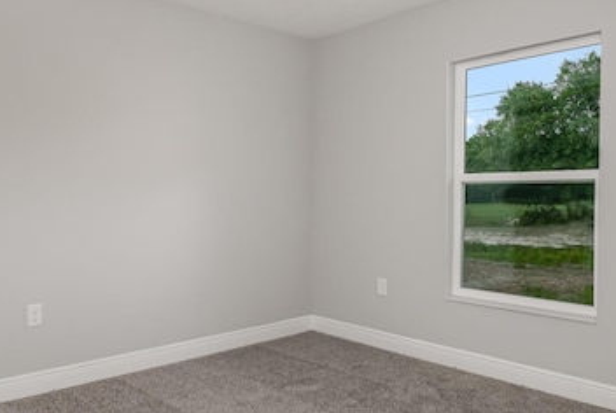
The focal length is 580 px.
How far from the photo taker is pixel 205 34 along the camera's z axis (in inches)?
153

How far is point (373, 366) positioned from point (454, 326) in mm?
566

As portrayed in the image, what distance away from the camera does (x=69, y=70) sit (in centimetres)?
318

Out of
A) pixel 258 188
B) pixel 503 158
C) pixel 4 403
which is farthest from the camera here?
pixel 258 188

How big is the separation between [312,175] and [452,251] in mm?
1343

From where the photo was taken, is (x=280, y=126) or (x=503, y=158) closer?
(x=503, y=158)

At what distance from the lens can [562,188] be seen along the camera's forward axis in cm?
333

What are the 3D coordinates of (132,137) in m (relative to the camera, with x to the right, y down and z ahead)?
(-1.09, -0.43, 3.49)

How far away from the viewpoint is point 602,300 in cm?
308

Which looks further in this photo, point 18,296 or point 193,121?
point 193,121

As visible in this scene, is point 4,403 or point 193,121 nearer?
point 4,403

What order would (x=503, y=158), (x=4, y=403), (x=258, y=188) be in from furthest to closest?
(x=258, y=188) > (x=503, y=158) > (x=4, y=403)

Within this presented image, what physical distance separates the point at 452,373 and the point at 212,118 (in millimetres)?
2257

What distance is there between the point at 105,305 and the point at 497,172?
250 cm

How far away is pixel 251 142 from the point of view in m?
4.19

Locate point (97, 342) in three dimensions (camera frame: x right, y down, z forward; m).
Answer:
(-1.25, 0.80, 3.34)

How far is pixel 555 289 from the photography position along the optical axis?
3.37m

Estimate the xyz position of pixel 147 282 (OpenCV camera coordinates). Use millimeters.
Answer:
(-1014, 480, 3589)

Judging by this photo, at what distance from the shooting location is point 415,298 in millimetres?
3895

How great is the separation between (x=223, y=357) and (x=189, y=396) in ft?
2.44

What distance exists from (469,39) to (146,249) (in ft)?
7.83

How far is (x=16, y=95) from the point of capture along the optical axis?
2.98 meters

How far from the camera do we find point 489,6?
11.5ft
